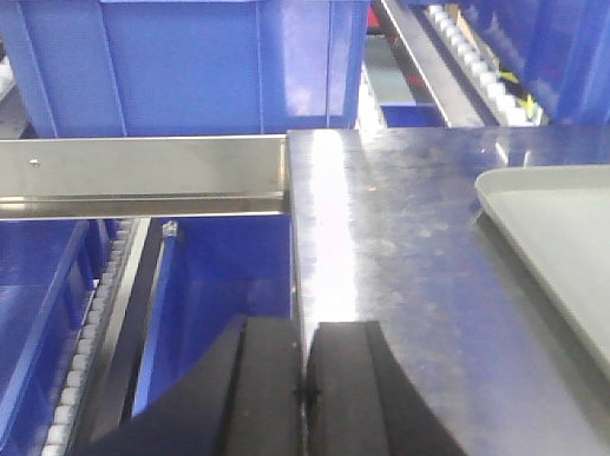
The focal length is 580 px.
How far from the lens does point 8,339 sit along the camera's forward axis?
1.035 m

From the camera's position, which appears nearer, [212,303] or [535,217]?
[535,217]

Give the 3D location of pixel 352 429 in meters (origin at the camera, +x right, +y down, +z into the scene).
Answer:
(0.007, 0.029, 0.083)

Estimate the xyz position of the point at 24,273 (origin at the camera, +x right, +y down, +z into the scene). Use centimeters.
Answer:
(-54.5, 8.9, 113.3)

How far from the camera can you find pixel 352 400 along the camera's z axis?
91 millimetres

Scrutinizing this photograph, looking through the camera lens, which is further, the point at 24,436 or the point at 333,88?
the point at 24,436

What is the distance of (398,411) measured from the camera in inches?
3.46

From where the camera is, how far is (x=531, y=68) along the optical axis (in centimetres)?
65.2

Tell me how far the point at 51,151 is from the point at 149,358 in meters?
0.370

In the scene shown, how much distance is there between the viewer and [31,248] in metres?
1.101

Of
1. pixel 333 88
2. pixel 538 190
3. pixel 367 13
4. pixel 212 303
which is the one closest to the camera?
pixel 538 190

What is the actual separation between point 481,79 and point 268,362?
0.665m

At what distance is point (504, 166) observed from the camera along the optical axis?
1.605 feet

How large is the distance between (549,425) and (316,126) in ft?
1.280

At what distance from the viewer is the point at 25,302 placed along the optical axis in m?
1.126

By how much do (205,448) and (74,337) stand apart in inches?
41.75

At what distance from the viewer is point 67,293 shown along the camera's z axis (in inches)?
39.65

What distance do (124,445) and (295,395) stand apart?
0.030 metres

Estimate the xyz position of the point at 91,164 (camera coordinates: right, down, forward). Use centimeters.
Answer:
(-21.2, -6.3, 57.8)

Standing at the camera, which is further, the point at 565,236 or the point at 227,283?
the point at 227,283

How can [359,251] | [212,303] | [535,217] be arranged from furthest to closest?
[212,303] → [535,217] → [359,251]

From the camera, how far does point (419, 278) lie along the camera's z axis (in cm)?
35.1
